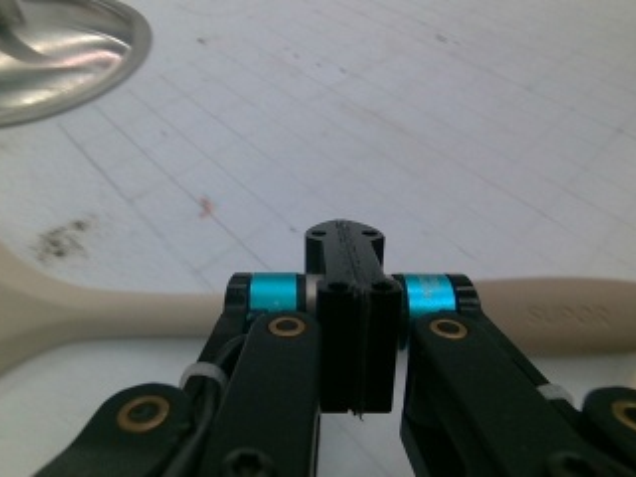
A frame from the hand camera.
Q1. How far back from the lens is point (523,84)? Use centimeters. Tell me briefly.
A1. The depth is 23.8 centimetres.

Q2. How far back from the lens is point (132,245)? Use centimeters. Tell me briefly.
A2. The depth is 16.0 centimetres.

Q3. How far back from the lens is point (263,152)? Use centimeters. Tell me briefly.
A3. The depth is 19.6 centimetres.

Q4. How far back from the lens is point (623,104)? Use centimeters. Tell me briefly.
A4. The depth is 23.0 centimetres.

